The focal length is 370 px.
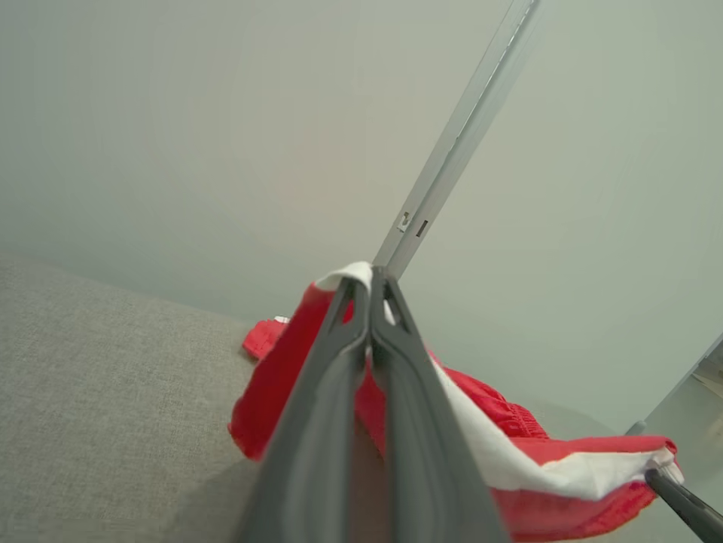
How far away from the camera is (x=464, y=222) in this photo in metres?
0.718

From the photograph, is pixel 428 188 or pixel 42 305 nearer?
pixel 42 305

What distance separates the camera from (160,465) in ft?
0.703

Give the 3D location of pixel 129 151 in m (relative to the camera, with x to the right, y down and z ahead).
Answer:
(-0.346, -0.180, 0.529)

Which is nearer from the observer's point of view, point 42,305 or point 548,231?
point 42,305

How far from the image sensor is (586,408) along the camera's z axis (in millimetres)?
1042

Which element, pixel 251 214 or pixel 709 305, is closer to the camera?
pixel 251 214

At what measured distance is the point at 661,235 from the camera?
833 mm

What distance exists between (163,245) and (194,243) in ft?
0.161

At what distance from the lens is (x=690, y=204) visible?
2.661 ft

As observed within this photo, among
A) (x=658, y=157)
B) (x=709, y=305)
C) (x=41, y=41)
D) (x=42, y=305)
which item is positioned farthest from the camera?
(x=709, y=305)

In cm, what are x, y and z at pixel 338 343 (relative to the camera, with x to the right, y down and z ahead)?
(-0.5, 1.5, 7.8)

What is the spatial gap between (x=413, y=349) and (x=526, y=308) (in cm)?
84.9

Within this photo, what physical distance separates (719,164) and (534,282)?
1.578ft

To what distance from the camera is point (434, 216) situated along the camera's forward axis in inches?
27.51

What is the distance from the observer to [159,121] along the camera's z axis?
0.521 m

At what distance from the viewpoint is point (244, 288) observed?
66.5cm

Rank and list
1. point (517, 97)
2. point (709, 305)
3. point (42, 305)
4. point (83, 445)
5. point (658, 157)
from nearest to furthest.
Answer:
point (83, 445)
point (42, 305)
point (517, 97)
point (658, 157)
point (709, 305)

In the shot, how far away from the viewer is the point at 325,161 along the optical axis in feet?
1.965

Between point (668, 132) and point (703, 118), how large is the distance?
3.35 inches

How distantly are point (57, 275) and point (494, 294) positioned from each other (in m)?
0.747

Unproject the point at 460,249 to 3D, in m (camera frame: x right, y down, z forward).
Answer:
(0.201, -0.046, 0.742)

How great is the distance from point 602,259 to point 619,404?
1.698 feet
